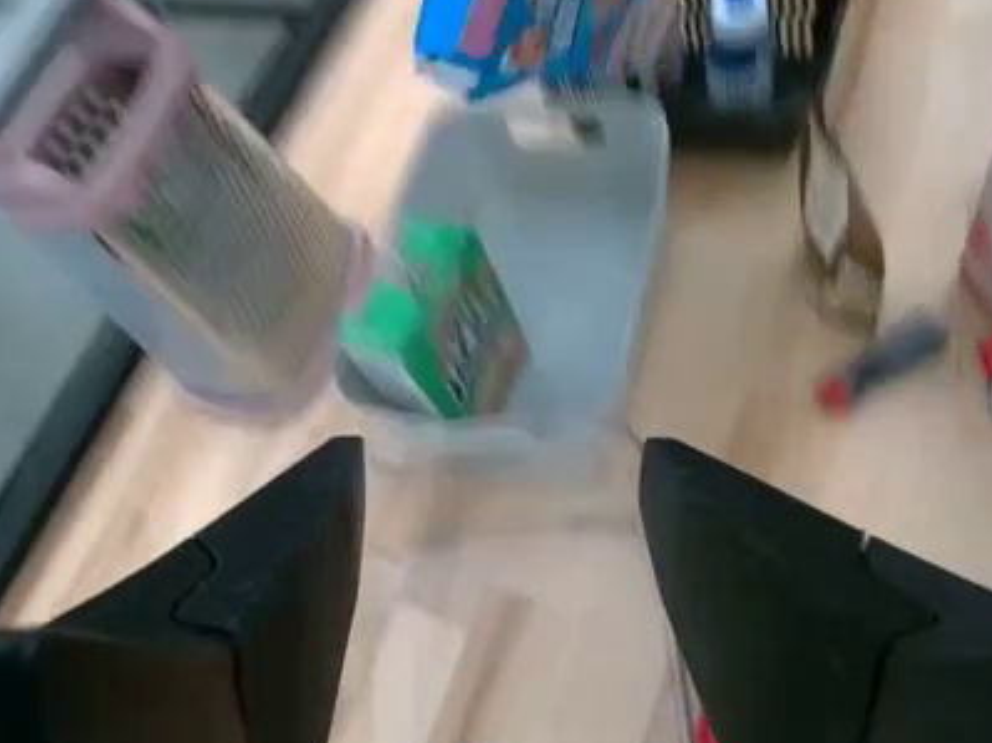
> After a horizontal flip of the picture, which one should I tell a viewer is the rightmost, the green packet at pixel column 436, row 344 or the metal grater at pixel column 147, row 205?
The metal grater.
> After a horizontal flip of the picture, which one should I tell a viewer is the leftmost, the metal grater or the green packet at pixel column 436, row 344?
The green packet.
